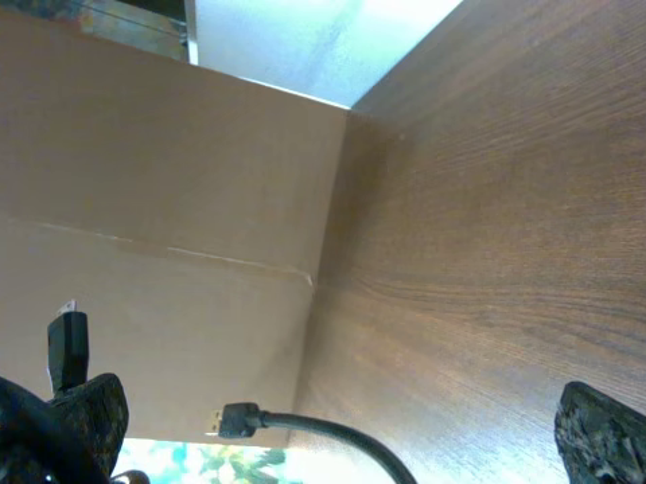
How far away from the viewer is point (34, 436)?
0.229 ft

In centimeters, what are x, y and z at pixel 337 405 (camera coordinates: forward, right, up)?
(74.6, 2.5, -27.9)

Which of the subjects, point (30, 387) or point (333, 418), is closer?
point (333, 418)

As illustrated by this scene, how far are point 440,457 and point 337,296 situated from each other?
450 mm

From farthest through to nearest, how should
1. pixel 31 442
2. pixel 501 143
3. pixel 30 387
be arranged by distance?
pixel 30 387 → pixel 501 143 → pixel 31 442

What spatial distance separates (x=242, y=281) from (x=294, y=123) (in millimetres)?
380

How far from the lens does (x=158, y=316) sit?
3.072 ft

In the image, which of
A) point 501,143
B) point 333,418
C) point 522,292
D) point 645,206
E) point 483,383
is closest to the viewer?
point 645,206

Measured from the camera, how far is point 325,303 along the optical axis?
36.57 inches

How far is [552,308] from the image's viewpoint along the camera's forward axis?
33.2cm

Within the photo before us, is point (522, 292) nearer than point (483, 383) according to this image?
Yes

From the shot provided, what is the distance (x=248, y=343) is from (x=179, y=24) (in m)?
0.724

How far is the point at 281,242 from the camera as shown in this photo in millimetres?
1001

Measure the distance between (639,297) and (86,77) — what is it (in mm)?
1018

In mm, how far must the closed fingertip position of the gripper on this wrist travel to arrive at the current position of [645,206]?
277

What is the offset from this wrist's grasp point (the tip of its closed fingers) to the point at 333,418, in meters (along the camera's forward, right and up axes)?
(0.659, 0.013, -0.271)

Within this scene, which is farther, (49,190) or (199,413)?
(199,413)

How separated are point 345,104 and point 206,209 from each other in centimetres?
39.6

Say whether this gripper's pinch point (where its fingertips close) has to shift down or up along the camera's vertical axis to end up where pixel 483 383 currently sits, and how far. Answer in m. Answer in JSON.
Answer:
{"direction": "down", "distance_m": 0.096}

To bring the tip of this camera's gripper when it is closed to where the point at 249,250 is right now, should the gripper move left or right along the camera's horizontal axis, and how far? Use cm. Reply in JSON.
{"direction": "left", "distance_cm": 16.6}

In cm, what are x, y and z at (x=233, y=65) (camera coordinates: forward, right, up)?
(94.1, -18.9, 37.8)

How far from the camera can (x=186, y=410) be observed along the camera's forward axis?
3.109ft

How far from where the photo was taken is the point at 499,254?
16.00 inches

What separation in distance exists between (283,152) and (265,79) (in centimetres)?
16.3

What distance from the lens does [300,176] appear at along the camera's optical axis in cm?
101.4

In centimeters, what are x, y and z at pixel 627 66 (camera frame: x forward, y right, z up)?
(30.5, 22.3, 12.9)

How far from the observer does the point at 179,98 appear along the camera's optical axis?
0.958 m
